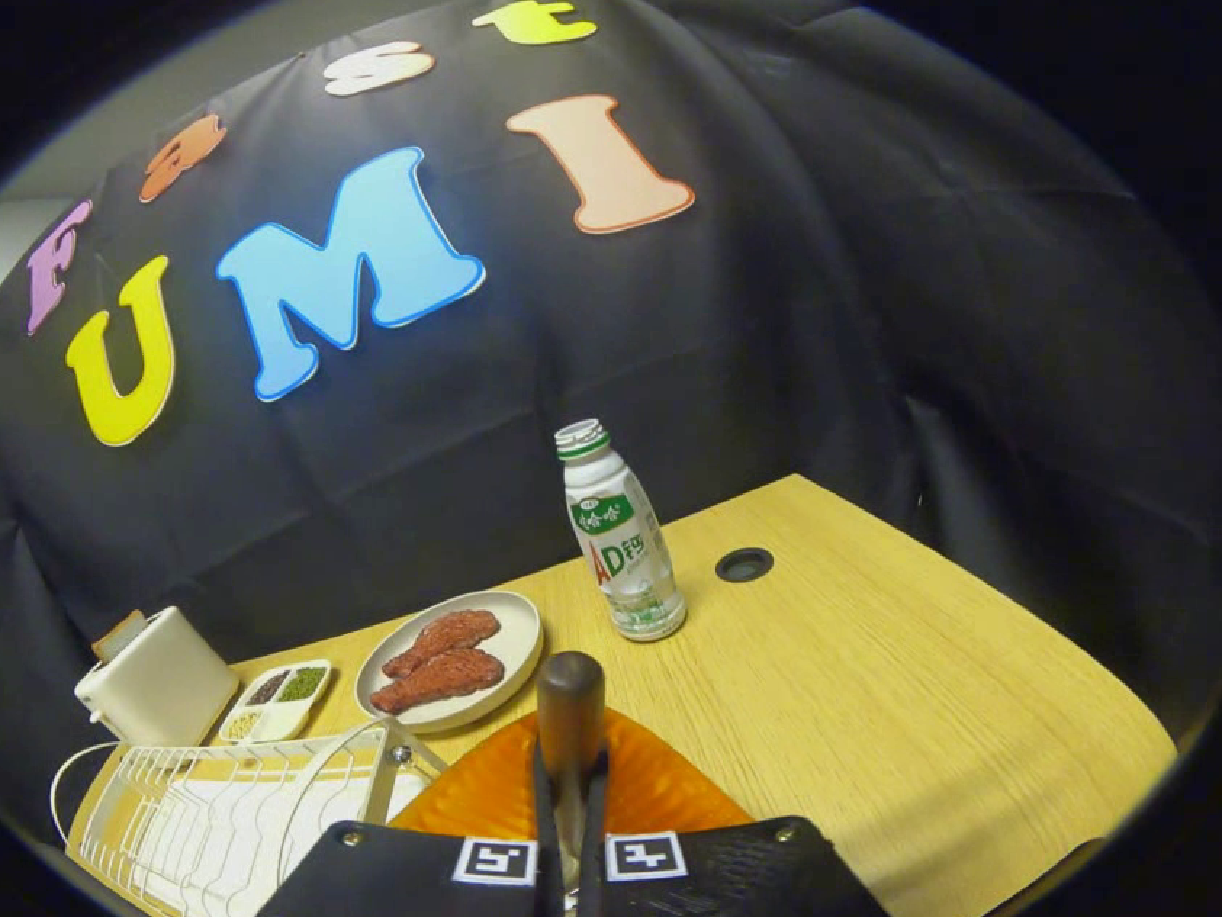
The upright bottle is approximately 6 cm in width.
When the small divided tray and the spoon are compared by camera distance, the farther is the small divided tray.
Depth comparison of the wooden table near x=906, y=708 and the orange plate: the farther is the wooden table.
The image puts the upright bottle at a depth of 32 cm.
